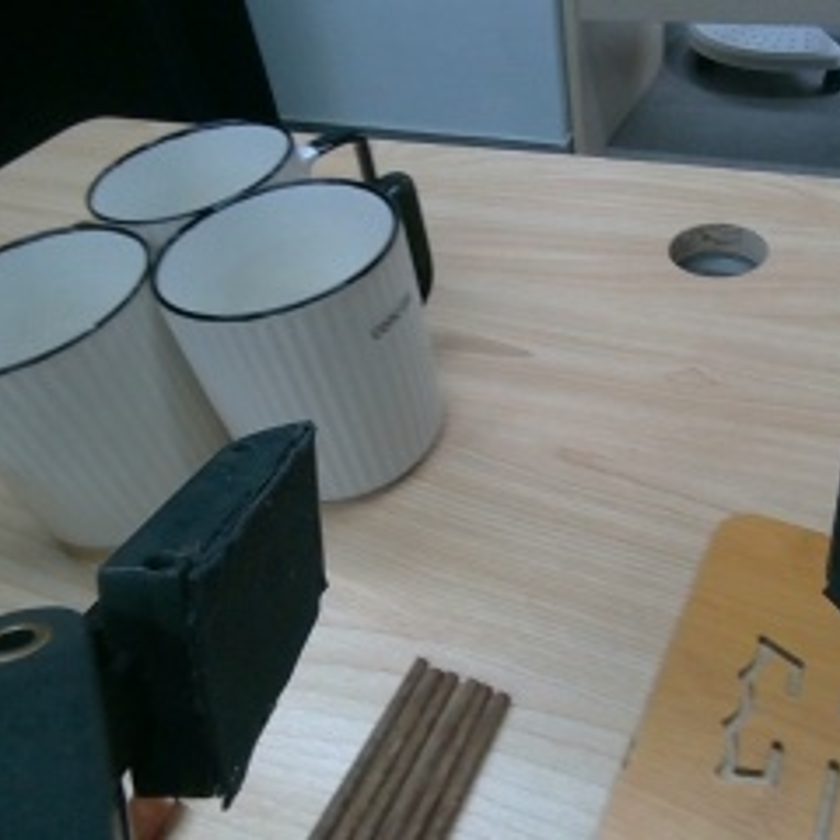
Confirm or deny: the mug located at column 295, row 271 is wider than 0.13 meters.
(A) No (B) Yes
A
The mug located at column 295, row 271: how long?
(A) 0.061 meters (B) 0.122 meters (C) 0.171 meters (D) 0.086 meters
B
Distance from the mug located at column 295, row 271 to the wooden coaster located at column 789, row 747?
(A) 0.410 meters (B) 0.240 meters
B
